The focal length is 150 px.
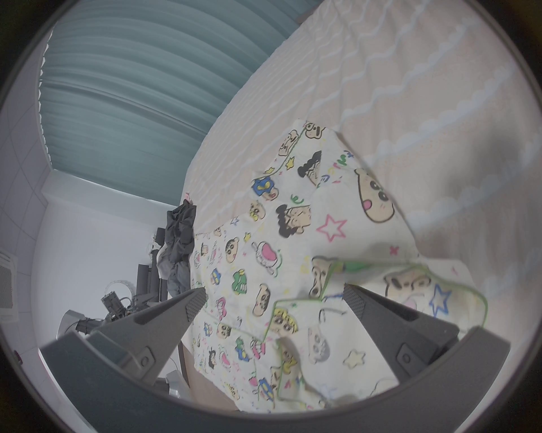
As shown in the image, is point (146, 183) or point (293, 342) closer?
point (293, 342)

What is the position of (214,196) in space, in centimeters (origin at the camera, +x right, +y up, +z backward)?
(-18.9, 6.8, -47.7)

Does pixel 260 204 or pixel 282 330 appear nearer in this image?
pixel 282 330

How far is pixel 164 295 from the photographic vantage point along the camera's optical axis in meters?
1.785

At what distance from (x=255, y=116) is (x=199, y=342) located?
2.414 feet

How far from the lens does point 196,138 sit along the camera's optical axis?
1.378 metres

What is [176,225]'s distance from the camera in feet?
2.038

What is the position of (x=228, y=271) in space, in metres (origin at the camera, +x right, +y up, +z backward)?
(-0.084, -0.111, -0.278)

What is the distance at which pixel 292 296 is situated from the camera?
160 mm

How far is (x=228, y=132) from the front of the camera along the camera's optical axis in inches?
23.56

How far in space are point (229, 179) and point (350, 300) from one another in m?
0.411

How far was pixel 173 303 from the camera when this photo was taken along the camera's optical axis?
57 millimetres

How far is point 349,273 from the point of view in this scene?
11.0 centimetres

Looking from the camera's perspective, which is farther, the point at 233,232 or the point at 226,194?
the point at 226,194

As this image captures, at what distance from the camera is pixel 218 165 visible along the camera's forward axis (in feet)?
1.786

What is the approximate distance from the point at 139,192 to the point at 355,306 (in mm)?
2893

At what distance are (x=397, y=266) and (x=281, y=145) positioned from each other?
253mm

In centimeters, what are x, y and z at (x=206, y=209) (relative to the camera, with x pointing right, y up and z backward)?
(-23.8, 2.5, -51.7)

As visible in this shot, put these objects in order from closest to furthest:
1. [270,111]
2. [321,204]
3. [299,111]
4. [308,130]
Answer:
[321,204] → [308,130] → [299,111] → [270,111]

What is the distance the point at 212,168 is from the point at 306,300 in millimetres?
624

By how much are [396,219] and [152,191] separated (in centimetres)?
276.2

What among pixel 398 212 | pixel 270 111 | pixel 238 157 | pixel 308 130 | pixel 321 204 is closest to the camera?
pixel 398 212

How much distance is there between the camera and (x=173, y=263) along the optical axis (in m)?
0.526
